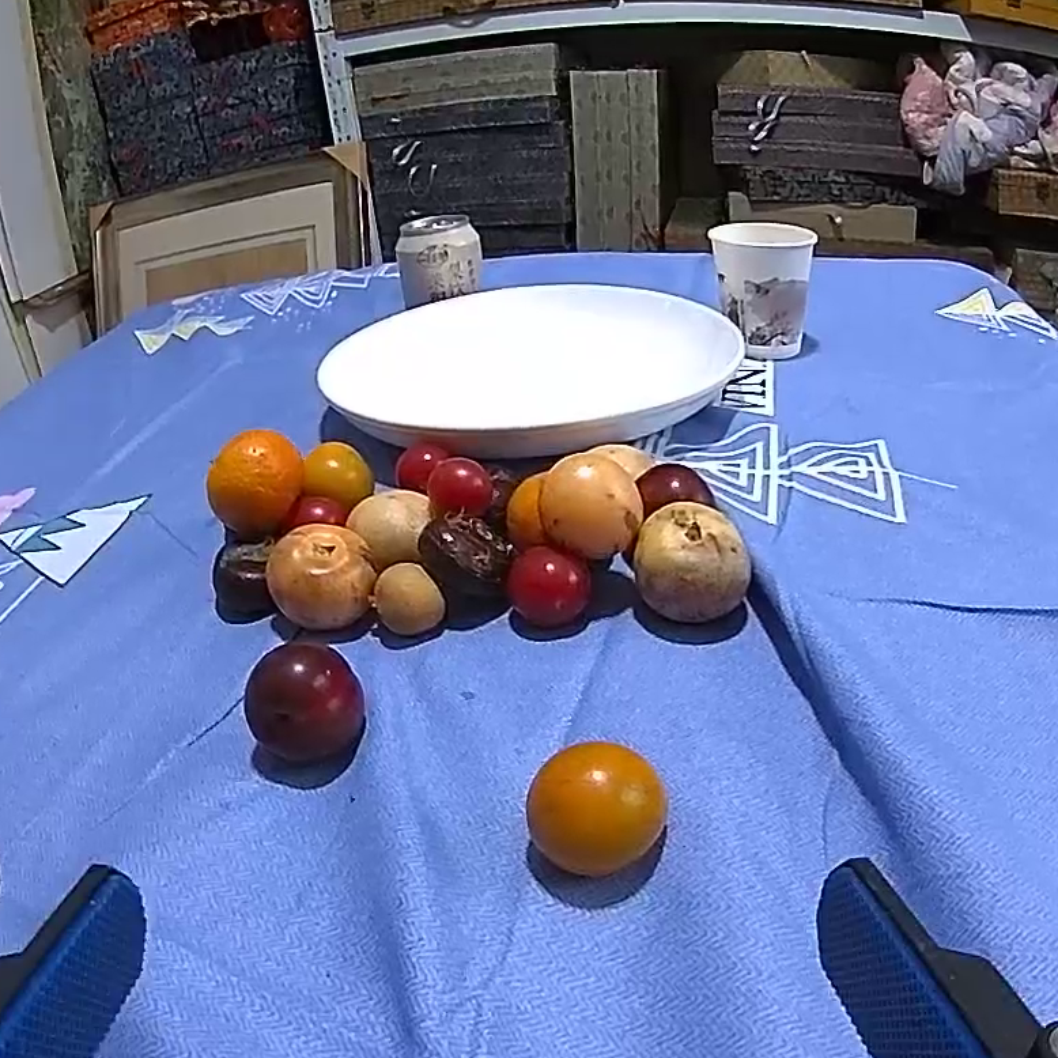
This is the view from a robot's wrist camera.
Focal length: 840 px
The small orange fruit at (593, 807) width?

40 mm

